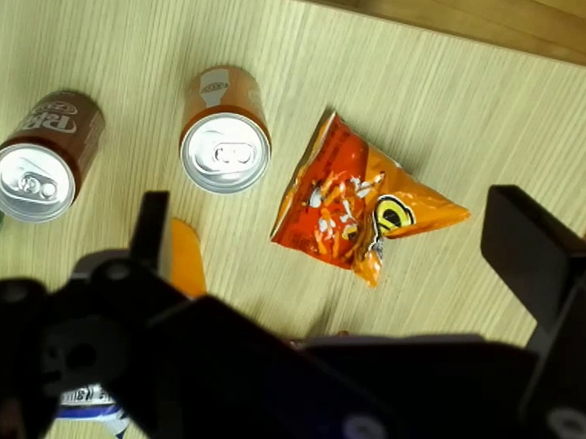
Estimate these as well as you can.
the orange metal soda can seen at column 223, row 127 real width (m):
0.052
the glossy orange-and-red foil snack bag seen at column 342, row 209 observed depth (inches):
17.1
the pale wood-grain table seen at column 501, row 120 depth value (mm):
447
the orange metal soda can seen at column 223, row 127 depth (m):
0.340
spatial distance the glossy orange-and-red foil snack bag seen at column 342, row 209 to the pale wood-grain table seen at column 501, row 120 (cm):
14.1
